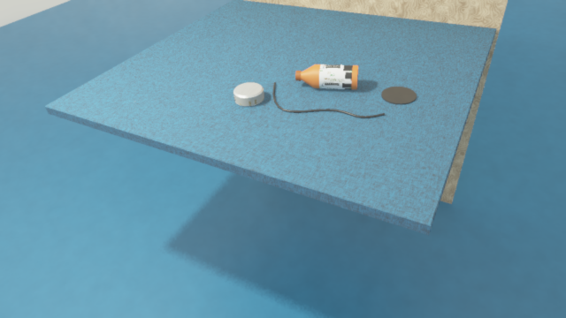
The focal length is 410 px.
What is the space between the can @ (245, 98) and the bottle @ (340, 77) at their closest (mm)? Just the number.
101
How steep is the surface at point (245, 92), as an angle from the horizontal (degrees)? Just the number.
2
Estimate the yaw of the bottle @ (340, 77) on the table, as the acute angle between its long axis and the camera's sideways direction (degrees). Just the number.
11
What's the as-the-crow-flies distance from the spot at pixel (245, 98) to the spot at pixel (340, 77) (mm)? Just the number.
270
